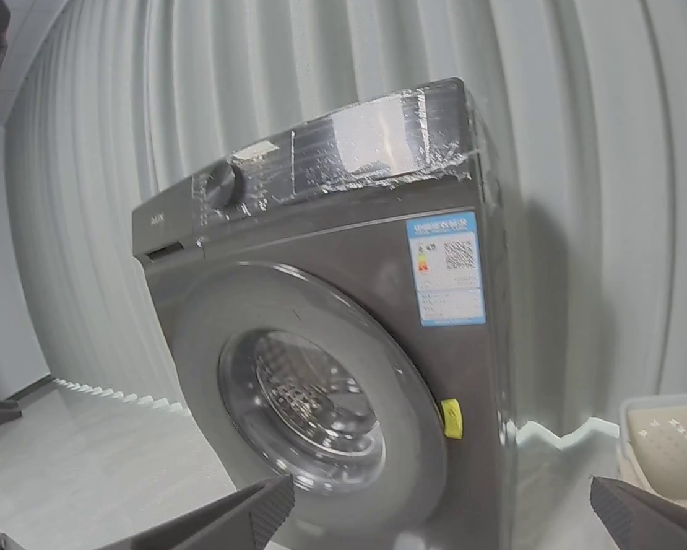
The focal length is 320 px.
(1) Can you tell how far the spot at pixel (473, 407) is from the camera?
a) 32 cm b) 15 cm
Solution: a)
(2) The spot at pixel (541, 471) or the spot at pixel (457, 208), farther from camera?
a) the spot at pixel (457, 208) b) the spot at pixel (541, 471)
Solution: b)
(3) closer one? the spot at pixel (484, 91) / the spot at pixel (387, 288)
a) the spot at pixel (484, 91) b) the spot at pixel (387, 288)
Solution: b)
(4) Compared with the spot at pixel (236, 65), is the spot at pixel (491, 236) farther from the camera?
a) Yes b) No
Solution: b)
(5) In three-dimensional space, how far apart are the spot at pixel (491, 236) and the spot at pixel (387, 288)?
a) 12 cm b) 6 cm c) 8 cm
Solution: a)
